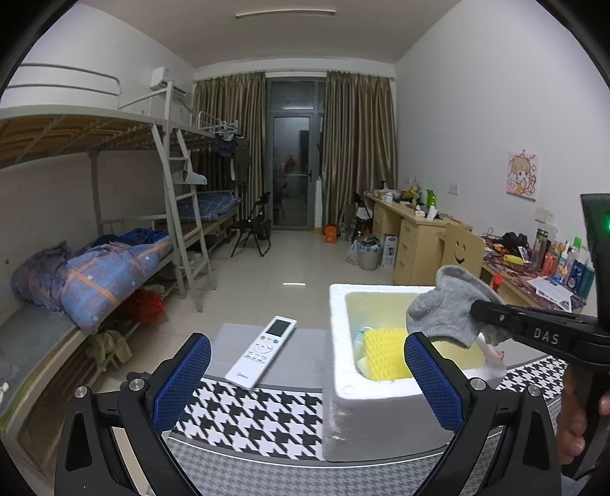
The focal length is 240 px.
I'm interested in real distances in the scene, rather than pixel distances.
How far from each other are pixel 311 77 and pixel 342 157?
1.503 m

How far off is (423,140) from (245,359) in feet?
10.081

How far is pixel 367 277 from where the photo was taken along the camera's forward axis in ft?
7.863

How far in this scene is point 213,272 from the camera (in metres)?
2.402

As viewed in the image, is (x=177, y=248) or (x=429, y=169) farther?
(x=429, y=169)

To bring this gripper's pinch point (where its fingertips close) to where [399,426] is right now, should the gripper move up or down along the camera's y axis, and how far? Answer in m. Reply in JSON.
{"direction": "down", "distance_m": 0.113}

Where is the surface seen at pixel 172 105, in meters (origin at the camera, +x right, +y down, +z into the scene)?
(-1.987, -2.371, 2.457)

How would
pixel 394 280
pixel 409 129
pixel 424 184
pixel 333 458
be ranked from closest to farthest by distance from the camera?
pixel 333 458
pixel 394 280
pixel 424 184
pixel 409 129

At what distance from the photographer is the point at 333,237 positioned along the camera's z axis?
10.976 ft

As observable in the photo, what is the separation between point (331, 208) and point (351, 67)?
8.078 feet

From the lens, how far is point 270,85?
2973 mm

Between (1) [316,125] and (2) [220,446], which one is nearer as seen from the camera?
(2) [220,446]

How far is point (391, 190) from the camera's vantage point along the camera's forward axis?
112.06 inches

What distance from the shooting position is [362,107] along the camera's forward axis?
9.833 ft

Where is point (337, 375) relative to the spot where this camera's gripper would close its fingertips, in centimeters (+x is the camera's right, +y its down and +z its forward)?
(2.4, 5.2, 4.0)

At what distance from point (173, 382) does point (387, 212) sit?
2620 mm

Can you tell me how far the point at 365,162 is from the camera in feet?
11.013

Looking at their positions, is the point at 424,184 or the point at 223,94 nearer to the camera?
the point at 424,184

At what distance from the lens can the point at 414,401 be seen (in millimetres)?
150

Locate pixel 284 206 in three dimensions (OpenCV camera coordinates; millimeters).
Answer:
(-365, -997, 3846)

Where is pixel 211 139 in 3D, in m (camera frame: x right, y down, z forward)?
(-1.113, -1.471, 2.282)

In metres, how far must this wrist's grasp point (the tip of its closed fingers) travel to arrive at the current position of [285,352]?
0.301

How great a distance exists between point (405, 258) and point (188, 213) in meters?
2.545

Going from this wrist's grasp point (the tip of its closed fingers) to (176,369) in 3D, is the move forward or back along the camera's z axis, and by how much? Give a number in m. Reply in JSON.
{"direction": "back", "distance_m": 0.054}

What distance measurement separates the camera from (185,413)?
0.259m

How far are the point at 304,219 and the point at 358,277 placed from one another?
74.09 inches

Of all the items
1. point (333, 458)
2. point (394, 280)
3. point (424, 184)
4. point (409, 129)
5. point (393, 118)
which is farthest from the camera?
point (393, 118)
